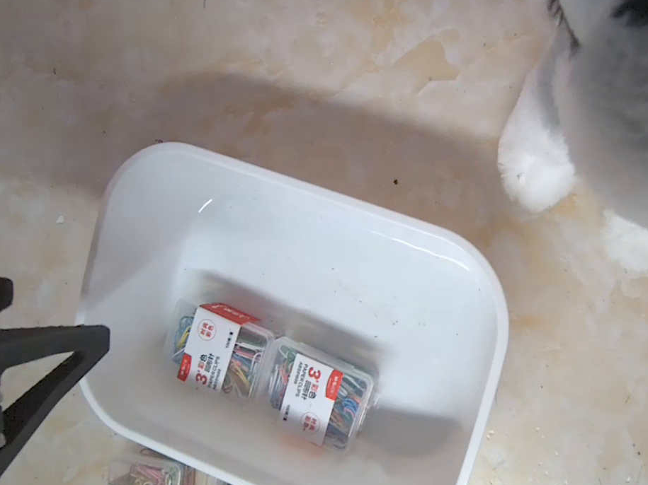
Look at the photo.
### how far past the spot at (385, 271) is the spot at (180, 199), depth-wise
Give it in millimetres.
about 48 mm

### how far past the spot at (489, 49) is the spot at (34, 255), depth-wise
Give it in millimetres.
about 147 mm

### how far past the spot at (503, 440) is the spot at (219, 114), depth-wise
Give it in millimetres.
about 89 mm

